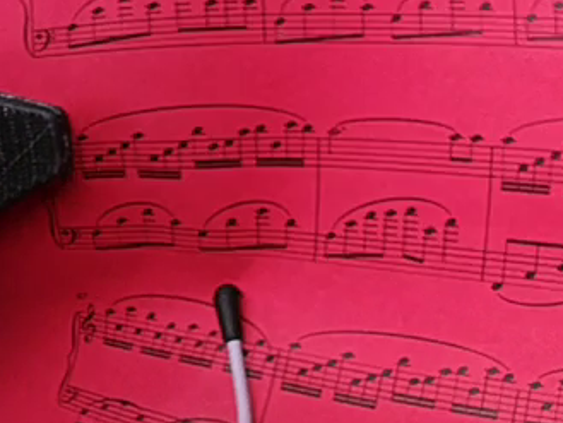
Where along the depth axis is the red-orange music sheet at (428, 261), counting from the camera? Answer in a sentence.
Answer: Its depth is about 10.6 cm.
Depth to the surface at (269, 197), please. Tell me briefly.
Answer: Close to 11.4 cm.
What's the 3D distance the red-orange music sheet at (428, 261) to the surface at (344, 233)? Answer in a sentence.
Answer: It comes to 1.7 cm.
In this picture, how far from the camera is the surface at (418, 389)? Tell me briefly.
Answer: Maybe 10.2 cm.
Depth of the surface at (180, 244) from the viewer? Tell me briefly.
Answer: Somewhere near 12.1 cm.
